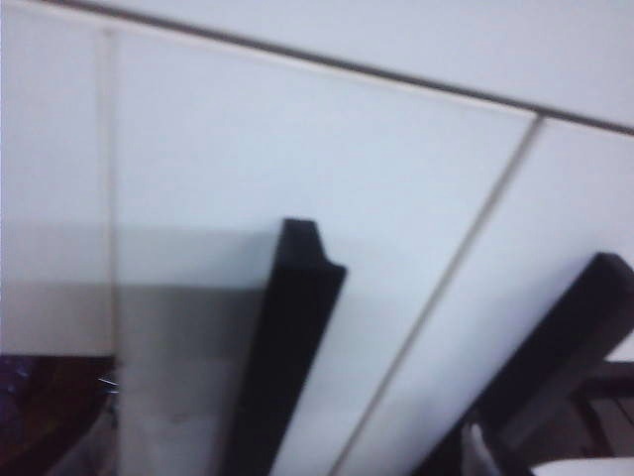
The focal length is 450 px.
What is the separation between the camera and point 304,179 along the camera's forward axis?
0.073 meters

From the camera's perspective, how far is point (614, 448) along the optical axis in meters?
0.169

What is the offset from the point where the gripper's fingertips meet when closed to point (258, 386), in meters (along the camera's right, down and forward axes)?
(-0.004, -0.010, -0.009)

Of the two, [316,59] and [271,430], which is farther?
[271,430]

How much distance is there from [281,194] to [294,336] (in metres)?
0.025

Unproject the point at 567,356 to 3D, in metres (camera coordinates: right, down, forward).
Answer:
(0.056, 0.027, 0.104)

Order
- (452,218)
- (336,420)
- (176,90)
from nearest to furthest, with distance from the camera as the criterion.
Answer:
(176,90)
(452,218)
(336,420)

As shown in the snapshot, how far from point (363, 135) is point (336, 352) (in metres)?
0.054

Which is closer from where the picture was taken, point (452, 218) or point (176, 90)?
point (176, 90)

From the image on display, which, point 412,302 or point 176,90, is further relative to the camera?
point 412,302

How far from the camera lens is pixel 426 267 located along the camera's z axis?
3.58 inches

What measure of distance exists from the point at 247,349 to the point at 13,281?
44 mm

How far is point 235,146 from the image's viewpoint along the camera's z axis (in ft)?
0.220

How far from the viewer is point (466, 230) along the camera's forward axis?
0.284ft

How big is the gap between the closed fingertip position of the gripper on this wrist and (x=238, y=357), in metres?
0.016

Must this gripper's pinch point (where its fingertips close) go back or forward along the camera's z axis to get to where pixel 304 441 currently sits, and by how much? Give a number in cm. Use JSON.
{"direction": "forward", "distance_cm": 3.1}

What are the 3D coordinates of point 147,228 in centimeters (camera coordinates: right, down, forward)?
(-2.9, -0.2, 7.3)

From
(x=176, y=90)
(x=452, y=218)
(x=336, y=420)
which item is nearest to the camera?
(x=176, y=90)

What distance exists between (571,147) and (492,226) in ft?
0.063

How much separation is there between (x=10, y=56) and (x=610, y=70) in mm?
84

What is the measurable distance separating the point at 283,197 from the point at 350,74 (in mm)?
22

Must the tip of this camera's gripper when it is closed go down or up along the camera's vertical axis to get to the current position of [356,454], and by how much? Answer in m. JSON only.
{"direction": "down", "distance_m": 0.027}

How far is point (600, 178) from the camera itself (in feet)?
0.273

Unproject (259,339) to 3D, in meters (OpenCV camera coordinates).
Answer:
(-0.012, 0.018, 0.079)

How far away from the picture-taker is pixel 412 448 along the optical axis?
142 mm

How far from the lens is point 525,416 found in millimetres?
117

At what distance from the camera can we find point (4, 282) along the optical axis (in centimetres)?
7.6
